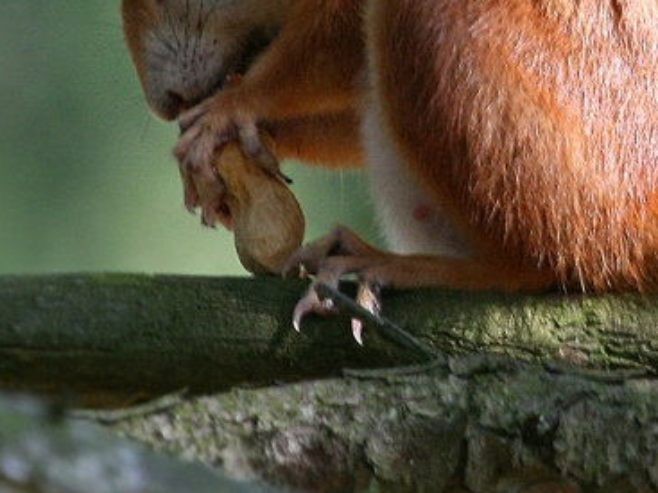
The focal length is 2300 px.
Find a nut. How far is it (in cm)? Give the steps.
Position in the image: (260, 212)
Opposite edges: (232, 144), (282, 268)
Size in the image = sqrt((282 - 232)^2 + (268 - 144)^2) = 134 px
Real size ≈ 3.3 cm
Depth = focal length * real size / size in the image = 2300 * 3.3 / 134 = 56.6 cm
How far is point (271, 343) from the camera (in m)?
0.515
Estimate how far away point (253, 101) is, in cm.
59.7
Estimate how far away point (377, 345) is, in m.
0.517
